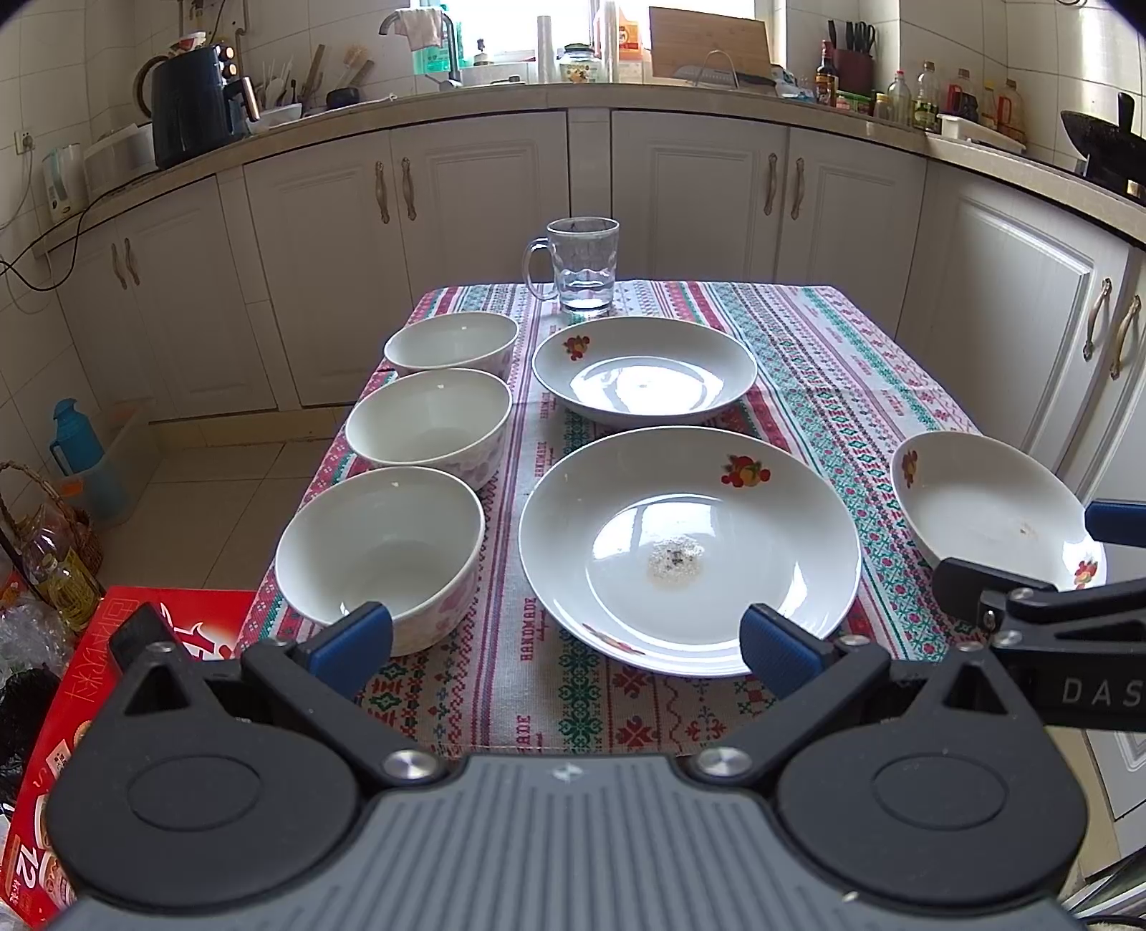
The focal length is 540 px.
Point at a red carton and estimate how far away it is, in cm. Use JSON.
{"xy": [205, 619], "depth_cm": 42.9}
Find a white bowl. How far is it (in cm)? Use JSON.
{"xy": [650, 538], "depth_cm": 30.8}
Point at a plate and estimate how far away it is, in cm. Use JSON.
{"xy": [614, 369], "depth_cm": 47.0}
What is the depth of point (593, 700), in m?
0.235
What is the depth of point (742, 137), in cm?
90.6
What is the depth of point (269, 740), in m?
0.055
